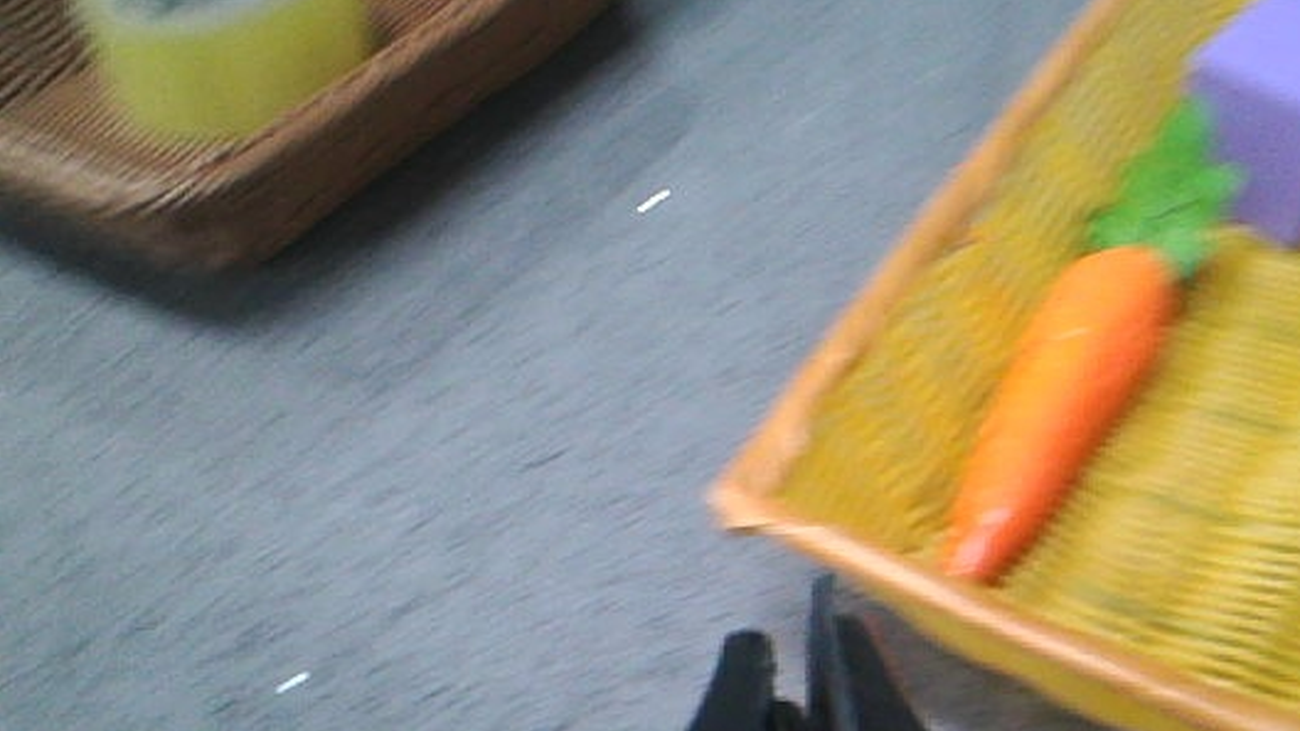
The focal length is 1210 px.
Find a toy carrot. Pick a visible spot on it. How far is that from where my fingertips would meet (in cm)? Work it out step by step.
Where the fingertips would meet: pixel (808, 722), depth ≈ 11.7 cm
Toy carrot: pixel (1089, 350), depth ≈ 37.3 cm
Forward = object depth - fingertip depth = 37.3 - 11.7 = 25.6 cm
Right of the fingertips ≈ 9.3 cm
Down from the fingertips ≈ -4.4 cm
Straight-line distance = √(forward² + right² + down²) = √(25.6² + 9.3² + (-4.4)²) = 27.6 cm
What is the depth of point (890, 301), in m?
0.358
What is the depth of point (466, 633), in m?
0.351
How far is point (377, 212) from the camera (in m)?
0.507
